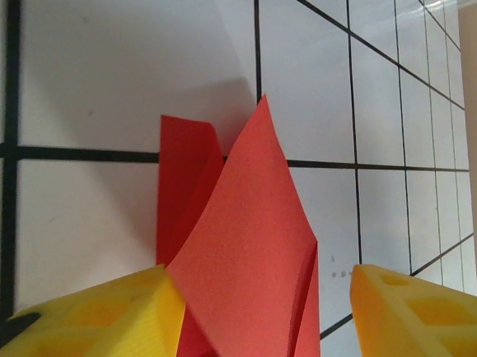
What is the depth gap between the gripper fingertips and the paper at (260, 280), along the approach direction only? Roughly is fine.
0.03 metres

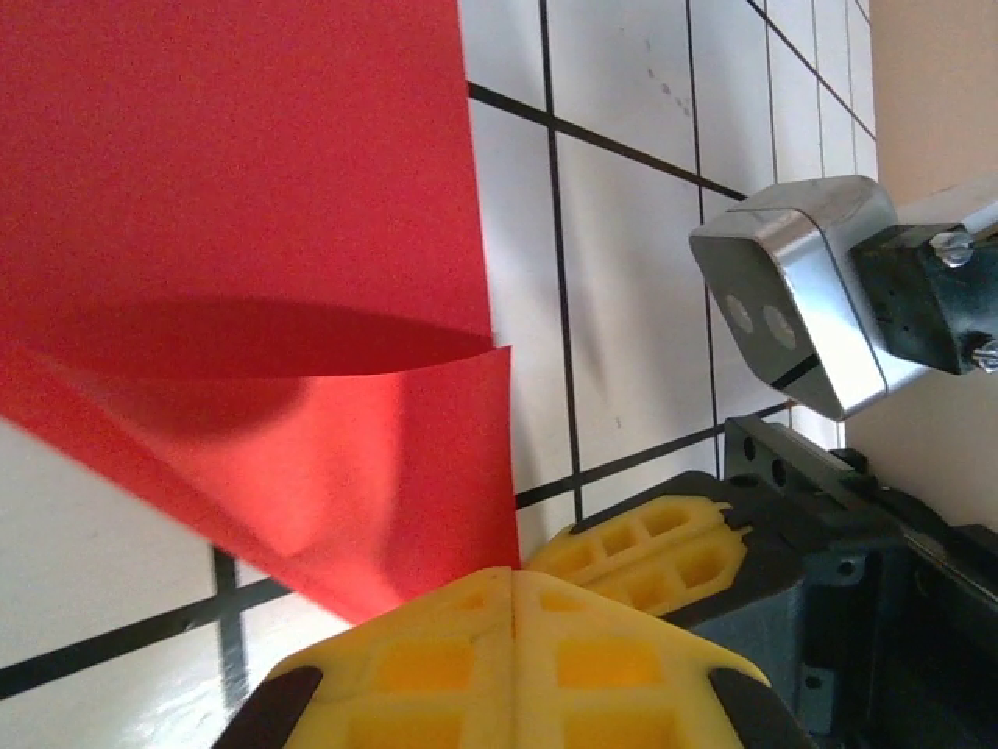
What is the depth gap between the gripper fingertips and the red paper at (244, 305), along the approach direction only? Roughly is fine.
0.03 metres

